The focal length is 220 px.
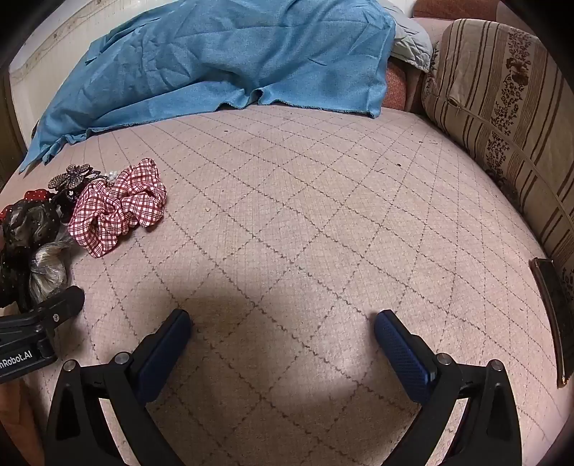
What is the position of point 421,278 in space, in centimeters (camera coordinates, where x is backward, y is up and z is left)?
(-12.3, -2.0, -9.1)

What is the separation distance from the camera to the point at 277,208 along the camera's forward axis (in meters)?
0.159

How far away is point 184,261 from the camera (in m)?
0.130

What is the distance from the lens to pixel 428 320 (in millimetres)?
104

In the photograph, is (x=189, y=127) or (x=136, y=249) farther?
(x=189, y=127)

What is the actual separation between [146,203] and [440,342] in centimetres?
21.2

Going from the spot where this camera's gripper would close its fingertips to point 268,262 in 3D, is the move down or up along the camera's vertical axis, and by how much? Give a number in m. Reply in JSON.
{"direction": "up", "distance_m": 0.028}

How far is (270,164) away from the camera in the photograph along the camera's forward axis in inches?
7.71

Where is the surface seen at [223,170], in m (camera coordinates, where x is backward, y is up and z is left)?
(-0.190, 0.071, 0.056)

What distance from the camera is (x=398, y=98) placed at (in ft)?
1.271

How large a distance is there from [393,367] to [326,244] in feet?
0.280

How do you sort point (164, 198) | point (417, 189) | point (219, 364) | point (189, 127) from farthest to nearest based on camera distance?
point (189, 127), point (417, 189), point (164, 198), point (219, 364)

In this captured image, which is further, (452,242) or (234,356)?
(452,242)

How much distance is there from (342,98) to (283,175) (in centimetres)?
27.0

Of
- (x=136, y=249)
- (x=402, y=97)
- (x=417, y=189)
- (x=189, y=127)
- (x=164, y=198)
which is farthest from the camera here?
(x=402, y=97)

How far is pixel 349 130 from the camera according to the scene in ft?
0.843

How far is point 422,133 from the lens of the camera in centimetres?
29.9

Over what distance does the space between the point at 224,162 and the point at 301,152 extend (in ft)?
0.260

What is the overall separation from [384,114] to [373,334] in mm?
404

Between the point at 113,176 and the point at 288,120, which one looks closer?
the point at 113,176

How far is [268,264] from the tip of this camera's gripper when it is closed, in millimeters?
28

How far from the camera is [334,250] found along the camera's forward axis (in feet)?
0.448

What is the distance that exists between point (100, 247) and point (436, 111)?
60.7cm

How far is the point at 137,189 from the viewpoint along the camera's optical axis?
138 millimetres

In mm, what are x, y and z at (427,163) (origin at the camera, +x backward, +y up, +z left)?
(-221, 107, -184)

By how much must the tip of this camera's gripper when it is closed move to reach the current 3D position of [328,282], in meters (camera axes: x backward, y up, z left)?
(0.006, 0.017, -0.025)

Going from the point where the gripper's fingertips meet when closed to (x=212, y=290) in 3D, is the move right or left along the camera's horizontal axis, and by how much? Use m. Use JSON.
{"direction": "left", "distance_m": 0.041}
